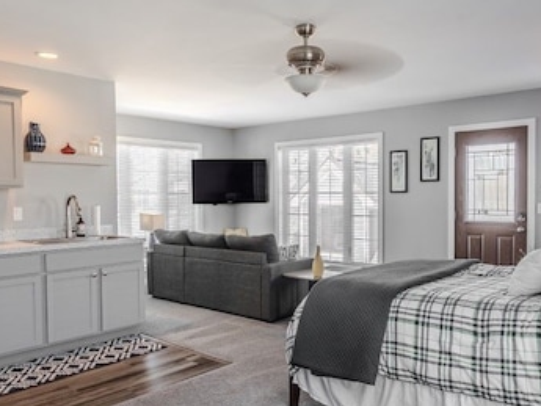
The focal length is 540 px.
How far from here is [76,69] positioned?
15.9 ft

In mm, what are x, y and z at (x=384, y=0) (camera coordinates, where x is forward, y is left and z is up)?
(3345, -671, 1186)

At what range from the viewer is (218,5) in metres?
3.35

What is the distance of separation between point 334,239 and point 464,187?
6.58 ft

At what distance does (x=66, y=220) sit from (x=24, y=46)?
1.56 metres

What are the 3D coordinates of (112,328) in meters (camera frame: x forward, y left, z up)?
(4.55, 1.37, -1.09)

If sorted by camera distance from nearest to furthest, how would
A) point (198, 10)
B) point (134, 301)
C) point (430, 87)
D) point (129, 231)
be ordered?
1. point (198, 10)
2. point (134, 301)
3. point (430, 87)
4. point (129, 231)

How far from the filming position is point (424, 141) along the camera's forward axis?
679cm

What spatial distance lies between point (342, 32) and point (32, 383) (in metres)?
3.26

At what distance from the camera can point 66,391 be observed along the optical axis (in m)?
3.45

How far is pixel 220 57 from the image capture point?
4.53m

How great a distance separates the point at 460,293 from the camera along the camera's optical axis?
274cm

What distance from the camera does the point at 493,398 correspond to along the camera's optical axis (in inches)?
93.7

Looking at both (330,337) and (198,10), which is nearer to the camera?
(330,337)

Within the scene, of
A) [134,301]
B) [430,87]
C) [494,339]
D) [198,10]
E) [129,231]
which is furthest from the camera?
[129,231]

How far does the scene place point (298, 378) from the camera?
124 inches

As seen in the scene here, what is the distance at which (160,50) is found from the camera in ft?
14.1

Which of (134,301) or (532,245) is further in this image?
(532,245)

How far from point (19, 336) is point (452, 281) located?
3.07 metres

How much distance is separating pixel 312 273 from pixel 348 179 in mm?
2563

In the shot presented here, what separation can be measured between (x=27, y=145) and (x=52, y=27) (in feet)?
4.08

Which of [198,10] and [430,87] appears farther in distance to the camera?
[430,87]

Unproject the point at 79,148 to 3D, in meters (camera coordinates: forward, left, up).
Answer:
(5.03, 1.79, 0.51)
